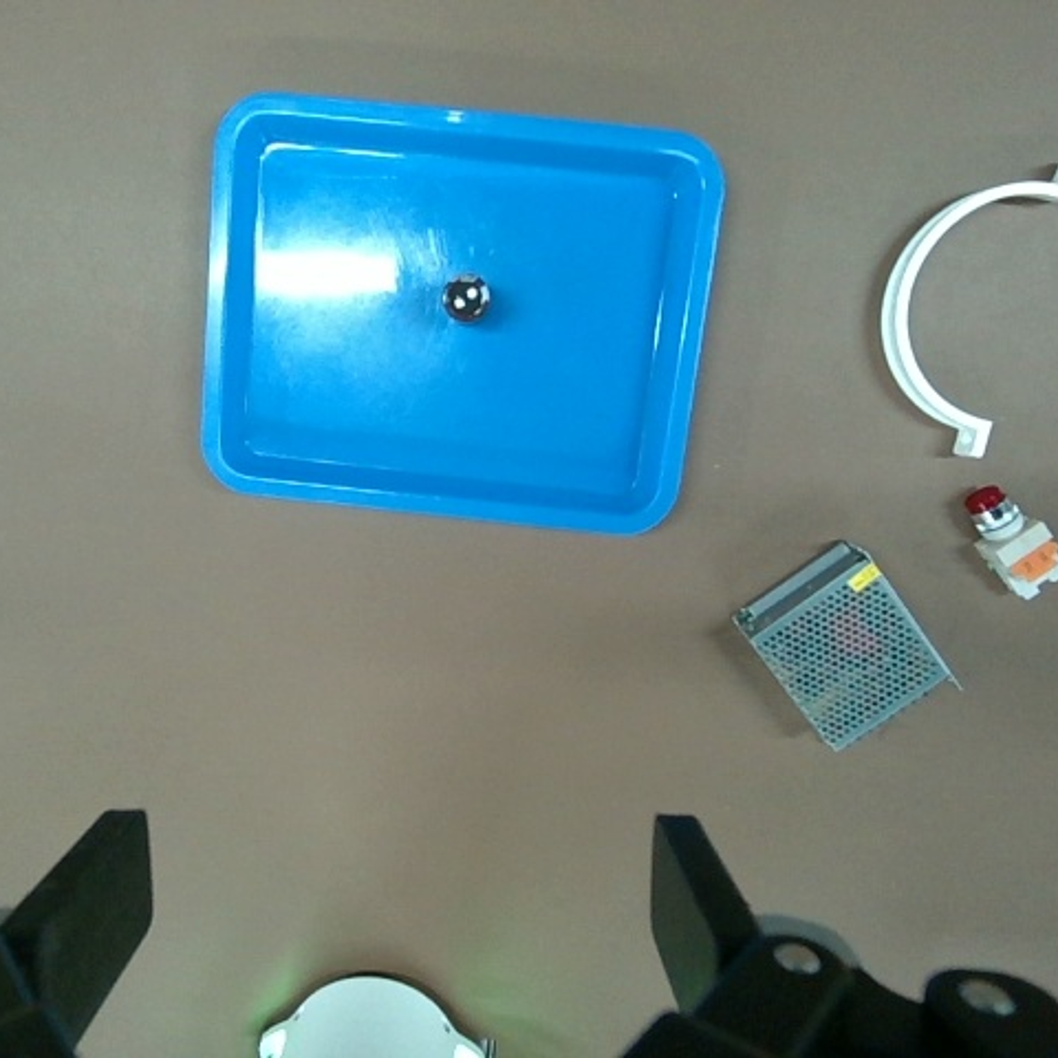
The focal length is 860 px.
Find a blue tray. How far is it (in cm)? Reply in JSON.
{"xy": [241, 444], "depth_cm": 61.6}
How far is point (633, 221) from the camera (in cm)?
58.0
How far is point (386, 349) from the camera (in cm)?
60.6
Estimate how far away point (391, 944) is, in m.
0.707
